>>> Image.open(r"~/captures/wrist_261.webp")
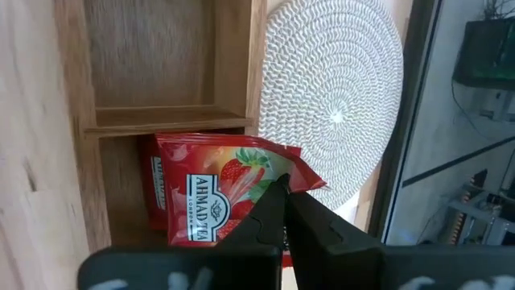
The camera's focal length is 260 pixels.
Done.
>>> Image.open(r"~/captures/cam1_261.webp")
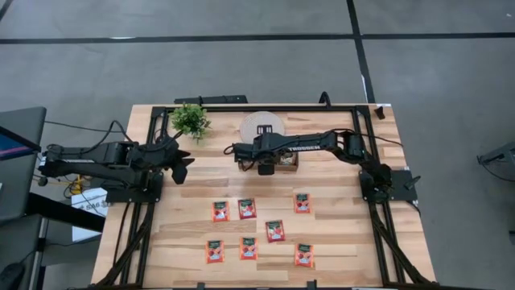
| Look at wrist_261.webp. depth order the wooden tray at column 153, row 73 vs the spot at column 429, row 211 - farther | the spot at column 429, row 211 |
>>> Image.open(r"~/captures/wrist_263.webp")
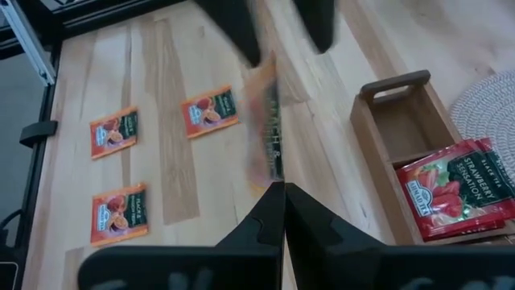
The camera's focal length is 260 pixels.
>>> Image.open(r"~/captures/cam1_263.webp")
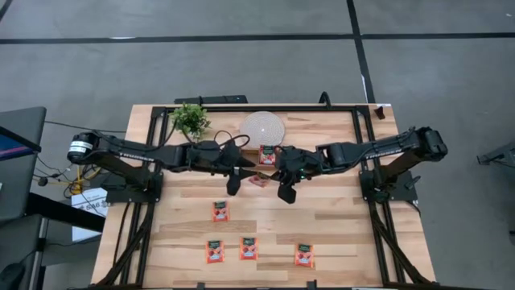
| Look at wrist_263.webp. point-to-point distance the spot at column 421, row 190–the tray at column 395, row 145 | 76 mm |
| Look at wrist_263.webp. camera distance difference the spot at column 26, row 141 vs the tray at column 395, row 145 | 105 mm |
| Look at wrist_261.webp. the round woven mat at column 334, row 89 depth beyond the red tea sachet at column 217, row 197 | 110 mm |
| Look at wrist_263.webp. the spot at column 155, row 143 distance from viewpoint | 364 mm |
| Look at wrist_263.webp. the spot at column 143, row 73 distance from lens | 426 mm |
